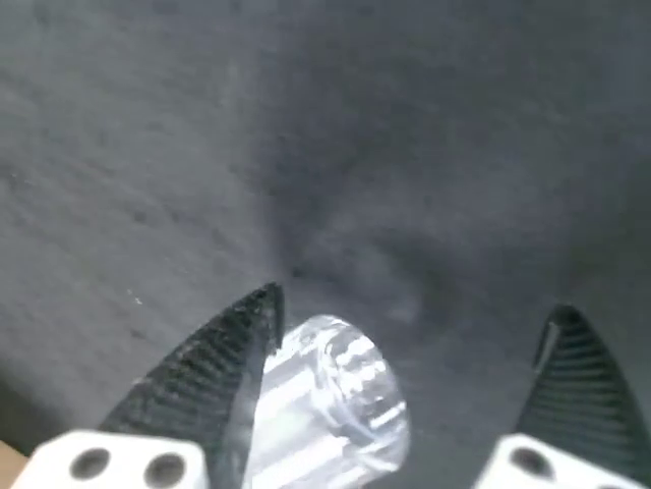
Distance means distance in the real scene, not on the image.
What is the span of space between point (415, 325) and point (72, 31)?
4.32 inches

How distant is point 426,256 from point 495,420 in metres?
0.069

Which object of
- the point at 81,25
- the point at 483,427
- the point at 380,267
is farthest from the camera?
the point at 483,427

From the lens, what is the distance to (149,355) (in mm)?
148

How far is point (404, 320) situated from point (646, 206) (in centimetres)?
6.5

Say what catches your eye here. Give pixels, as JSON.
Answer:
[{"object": "clear bottle", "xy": [331, 398]}]

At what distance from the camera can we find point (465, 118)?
100mm

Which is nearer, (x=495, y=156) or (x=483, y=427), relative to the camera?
(x=495, y=156)

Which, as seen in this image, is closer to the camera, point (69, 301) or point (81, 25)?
point (81, 25)

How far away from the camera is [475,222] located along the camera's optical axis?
0.113 metres

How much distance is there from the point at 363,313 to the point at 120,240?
0.069m

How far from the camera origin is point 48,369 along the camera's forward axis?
15.4cm

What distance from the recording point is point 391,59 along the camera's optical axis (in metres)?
0.095

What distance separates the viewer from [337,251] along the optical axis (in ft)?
0.396

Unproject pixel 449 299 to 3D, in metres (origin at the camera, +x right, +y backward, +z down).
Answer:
(0.035, -0.126, 0.016)

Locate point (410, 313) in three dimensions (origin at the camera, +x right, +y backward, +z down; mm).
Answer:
(26, -130, 21)

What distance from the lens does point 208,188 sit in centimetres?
11.4

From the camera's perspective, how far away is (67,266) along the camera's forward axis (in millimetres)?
131
